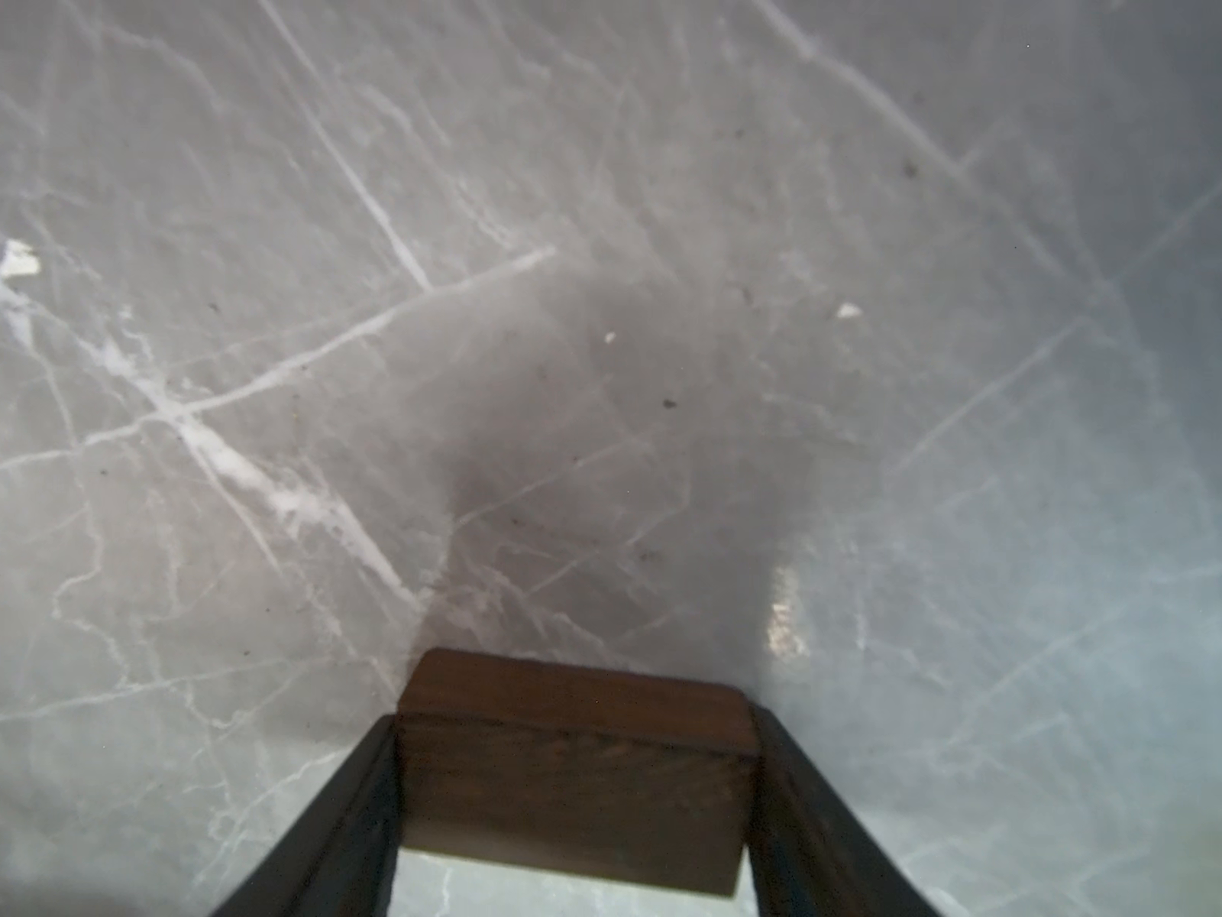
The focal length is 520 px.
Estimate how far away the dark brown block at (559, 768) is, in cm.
8.4
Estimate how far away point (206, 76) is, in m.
0.078
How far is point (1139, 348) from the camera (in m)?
0.076
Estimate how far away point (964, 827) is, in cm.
9.7
